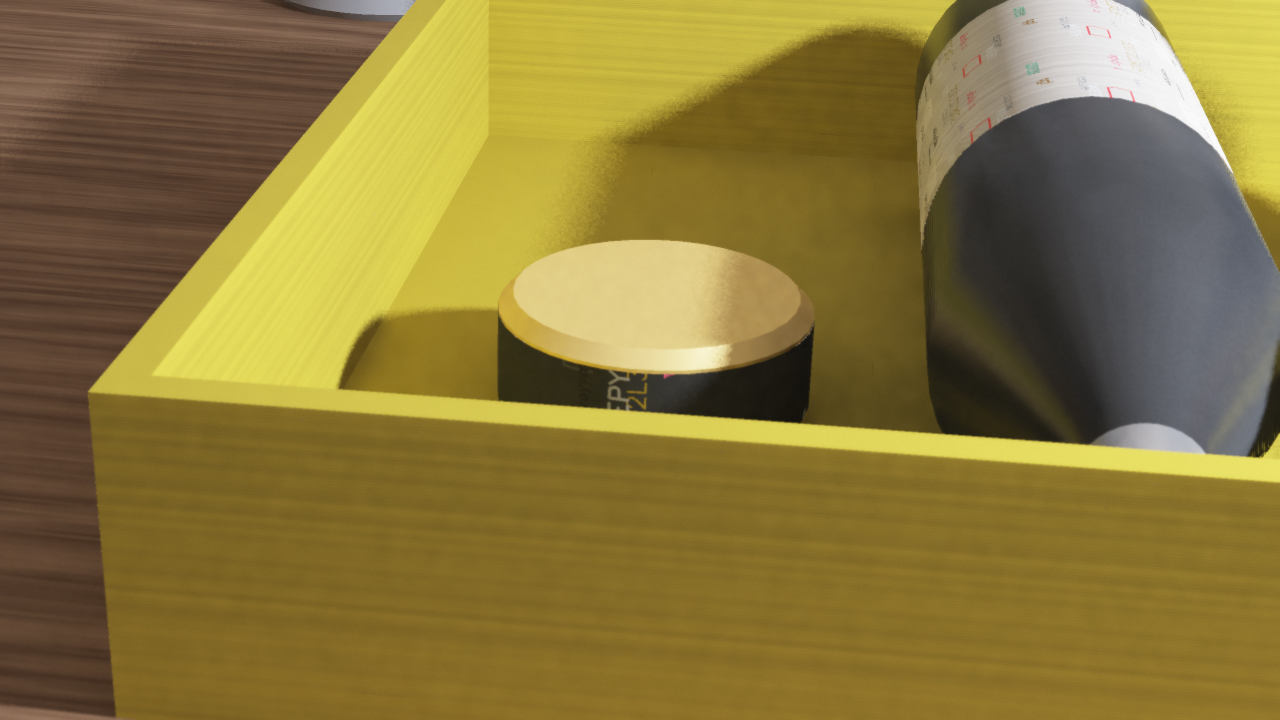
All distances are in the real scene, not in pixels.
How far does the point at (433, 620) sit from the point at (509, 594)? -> About 0.7 inches.
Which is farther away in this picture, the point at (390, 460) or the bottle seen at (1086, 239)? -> The bottle seen at (1086, 239).
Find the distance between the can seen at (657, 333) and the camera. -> About 20.8 inches.
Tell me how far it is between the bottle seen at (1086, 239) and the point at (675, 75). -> About 12.5 inches.
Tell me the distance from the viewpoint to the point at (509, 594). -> About 16.1 inches.
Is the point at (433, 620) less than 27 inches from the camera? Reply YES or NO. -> YES.
